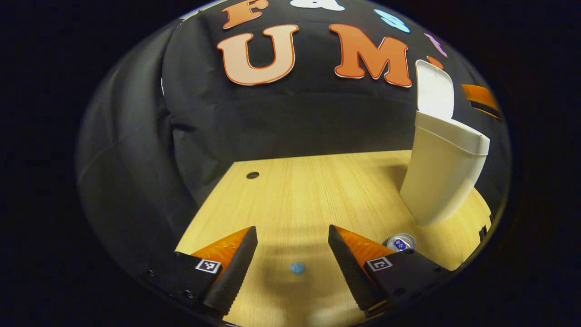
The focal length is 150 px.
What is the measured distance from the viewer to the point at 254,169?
0.563 m

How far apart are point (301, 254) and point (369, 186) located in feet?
0.987

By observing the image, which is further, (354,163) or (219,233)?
(354,163)

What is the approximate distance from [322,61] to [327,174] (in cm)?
45.0

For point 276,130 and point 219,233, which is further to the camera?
point 276,130

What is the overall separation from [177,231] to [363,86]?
37.99 inches

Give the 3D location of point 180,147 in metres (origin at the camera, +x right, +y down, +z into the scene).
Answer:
(-0.427, -0.085, 0.445)

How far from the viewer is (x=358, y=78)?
38.5 cm

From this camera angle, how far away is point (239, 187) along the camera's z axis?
460 millimetres

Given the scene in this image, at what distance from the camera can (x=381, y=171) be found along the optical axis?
1.476ft

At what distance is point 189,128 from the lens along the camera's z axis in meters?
0.446

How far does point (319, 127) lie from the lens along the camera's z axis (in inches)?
20.87

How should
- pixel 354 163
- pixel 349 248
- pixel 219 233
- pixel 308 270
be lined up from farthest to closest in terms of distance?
pixel 354 163 → pixel 219 233 → pixel 308 270 → pixel 349 248

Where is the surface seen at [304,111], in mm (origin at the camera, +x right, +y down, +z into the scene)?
(52, -230, 488)

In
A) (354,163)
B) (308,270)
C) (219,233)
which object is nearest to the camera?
(308,270)

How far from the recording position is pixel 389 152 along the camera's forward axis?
56.3 cm

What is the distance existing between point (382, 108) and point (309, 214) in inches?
20.84

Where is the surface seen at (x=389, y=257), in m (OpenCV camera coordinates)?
(0.066, 0.068, 0.061)

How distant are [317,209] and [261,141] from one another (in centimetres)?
37.6

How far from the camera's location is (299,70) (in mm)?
386

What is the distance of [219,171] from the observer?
0.591 metres

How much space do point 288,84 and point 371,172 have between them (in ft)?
1.489

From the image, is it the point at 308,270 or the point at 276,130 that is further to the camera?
the point at 276,130
